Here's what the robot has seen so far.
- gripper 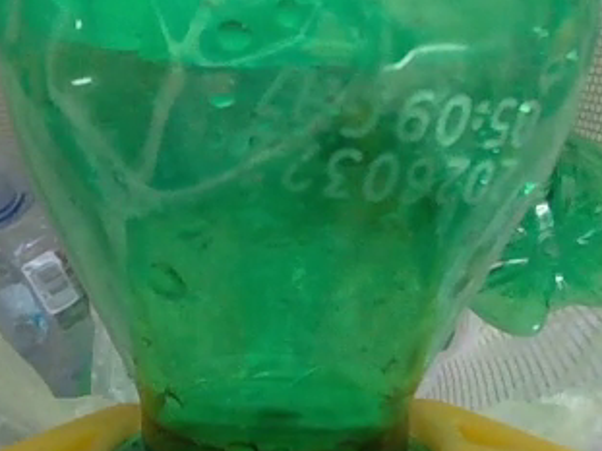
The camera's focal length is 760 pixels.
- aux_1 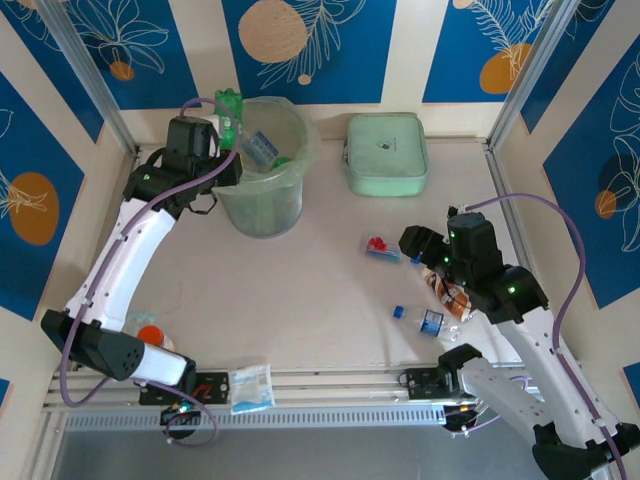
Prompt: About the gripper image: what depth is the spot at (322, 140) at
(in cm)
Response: 6.1 cm

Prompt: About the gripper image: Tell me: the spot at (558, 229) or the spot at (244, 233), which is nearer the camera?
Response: the spot at (244, 233)

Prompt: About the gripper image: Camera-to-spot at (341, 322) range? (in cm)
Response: 6.9 cm

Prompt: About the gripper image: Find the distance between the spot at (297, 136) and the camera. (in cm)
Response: 6.1 cm

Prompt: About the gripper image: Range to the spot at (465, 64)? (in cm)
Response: 6.3 cm

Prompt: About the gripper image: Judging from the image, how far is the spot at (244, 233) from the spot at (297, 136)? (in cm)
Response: 1.0 cm

